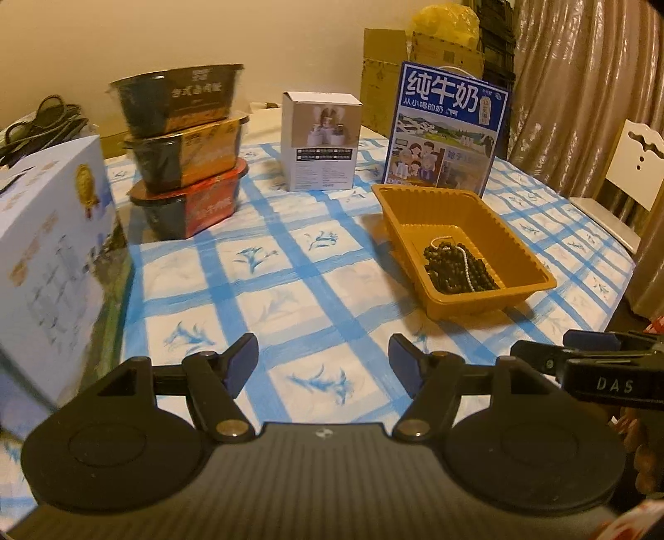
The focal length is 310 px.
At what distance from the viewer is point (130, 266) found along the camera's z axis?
36.2cm

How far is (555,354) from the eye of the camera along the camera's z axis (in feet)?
0.459

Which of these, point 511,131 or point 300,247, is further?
point 511,131

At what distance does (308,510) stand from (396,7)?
1.718 meters

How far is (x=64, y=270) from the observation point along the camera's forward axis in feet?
0.606

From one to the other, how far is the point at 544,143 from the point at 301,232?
1.851m

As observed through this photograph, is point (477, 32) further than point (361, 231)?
Yes

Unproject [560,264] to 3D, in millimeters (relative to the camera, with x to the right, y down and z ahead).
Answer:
(476, 3, 486)

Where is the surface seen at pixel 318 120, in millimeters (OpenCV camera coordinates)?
(-8, -258, 517)

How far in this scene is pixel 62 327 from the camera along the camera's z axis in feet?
0.552

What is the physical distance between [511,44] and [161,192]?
2167 millimetres

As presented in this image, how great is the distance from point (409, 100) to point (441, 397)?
1.973ft

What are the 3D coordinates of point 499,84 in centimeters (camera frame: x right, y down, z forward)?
(110.5, -111.8, 146.1)

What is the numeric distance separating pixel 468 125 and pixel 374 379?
51.2cm

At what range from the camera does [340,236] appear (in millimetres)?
486

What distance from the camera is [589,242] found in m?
0.582

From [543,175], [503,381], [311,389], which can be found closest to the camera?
[503,381]

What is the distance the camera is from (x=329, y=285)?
39.7 centimetres

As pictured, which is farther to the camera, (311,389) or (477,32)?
(477,32)

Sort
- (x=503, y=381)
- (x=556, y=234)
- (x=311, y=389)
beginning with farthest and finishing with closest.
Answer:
(x=556, y=234), (x=311, y=389), (x=503, y=381)

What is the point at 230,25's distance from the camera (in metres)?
0.922

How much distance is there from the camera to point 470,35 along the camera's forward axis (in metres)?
1.044

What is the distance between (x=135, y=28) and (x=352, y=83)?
1.014 m
